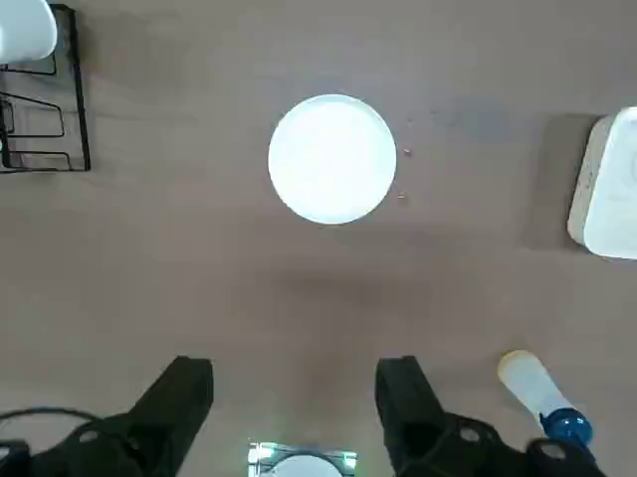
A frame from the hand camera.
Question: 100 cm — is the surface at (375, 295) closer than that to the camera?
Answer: yes

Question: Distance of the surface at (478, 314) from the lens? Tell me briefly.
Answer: 62.3 cm or so.

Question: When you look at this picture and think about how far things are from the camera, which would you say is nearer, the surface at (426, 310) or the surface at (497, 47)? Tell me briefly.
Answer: It's the surface at (497, 47).

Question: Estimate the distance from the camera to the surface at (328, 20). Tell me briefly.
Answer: Roughly 52.7 cm from the viewpoint.

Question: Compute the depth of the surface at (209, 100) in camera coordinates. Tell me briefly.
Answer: The camera is 55.9 cm from the surface at (209, 100).

